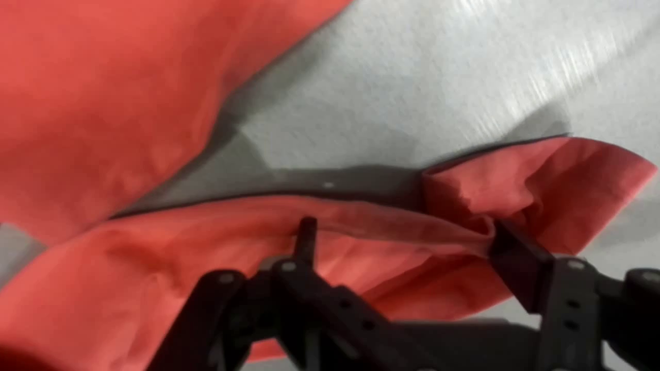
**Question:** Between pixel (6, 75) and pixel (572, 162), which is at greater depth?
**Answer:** pixel (572, 162)

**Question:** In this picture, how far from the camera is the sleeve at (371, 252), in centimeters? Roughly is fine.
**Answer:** 17 centimetres

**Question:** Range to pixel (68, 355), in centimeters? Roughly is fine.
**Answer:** 17 centimetres

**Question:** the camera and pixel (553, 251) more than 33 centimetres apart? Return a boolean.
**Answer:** false

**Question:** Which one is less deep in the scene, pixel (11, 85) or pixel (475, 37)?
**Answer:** pixel (11, 85)

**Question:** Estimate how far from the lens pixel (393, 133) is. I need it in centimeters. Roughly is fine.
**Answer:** 16 centimetres

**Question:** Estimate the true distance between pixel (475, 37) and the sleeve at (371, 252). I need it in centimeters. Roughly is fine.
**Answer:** 10 centimetres

